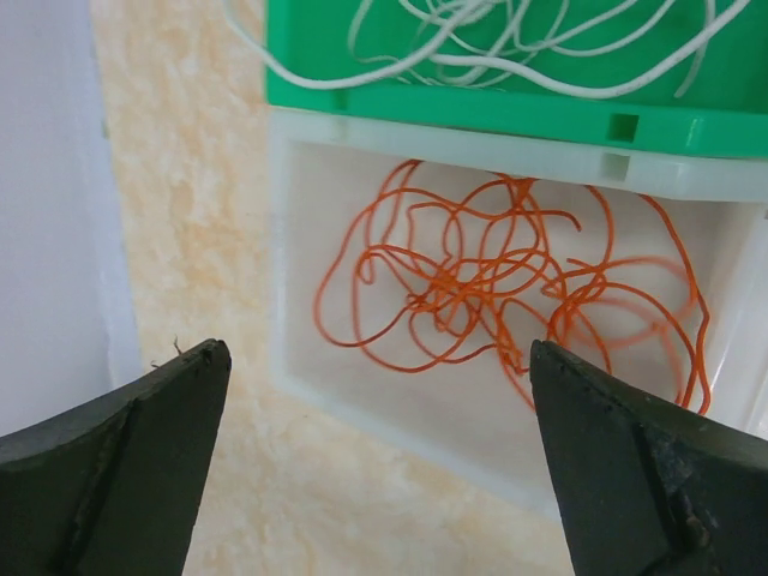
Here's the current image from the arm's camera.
Q: Ignoring left-right and up-down, how far ahead of the fingers along the gripper's axis is the white translucent bin near 756,210? [cm]
A: 3.0
Q: does the gripper need to shift left to line up with the white translucent bin near 756,210
(yes/no)
A: No
